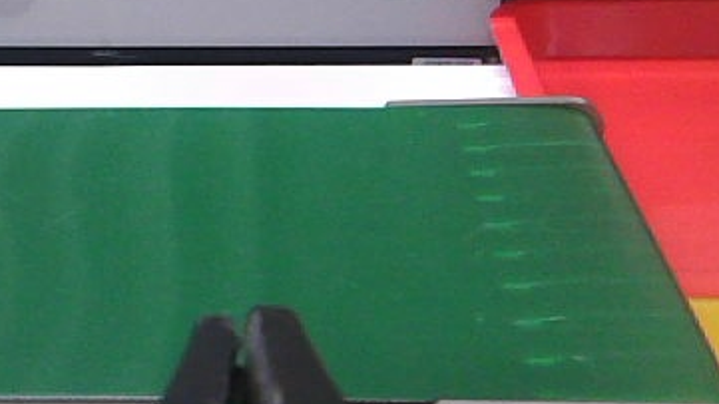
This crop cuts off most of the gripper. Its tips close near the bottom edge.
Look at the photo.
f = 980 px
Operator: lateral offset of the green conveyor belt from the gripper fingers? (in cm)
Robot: right by 6.2 centimeters
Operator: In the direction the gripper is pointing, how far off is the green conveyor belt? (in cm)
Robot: approx. 16.5 centimeters
